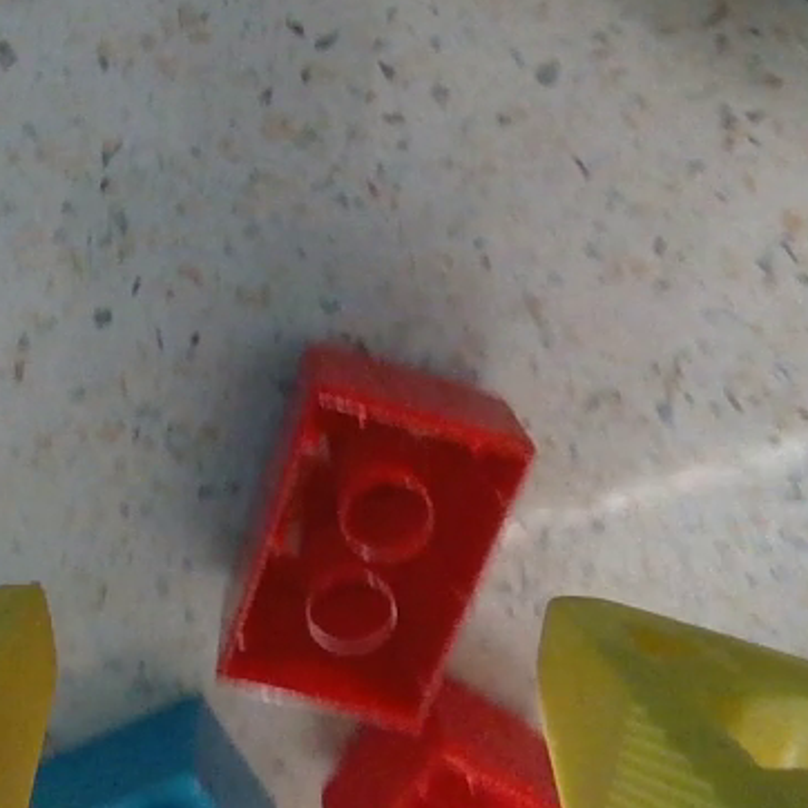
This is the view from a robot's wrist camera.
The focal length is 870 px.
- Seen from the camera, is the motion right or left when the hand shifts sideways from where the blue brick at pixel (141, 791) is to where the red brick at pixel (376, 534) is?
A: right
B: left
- A: right
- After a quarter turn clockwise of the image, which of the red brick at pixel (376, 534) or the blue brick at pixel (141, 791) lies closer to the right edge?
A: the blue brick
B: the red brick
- B: the red brick
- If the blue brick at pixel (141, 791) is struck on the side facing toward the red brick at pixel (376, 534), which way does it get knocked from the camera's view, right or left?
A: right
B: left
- B: left
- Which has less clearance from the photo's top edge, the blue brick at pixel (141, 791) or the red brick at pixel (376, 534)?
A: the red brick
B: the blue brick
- A: the red brick
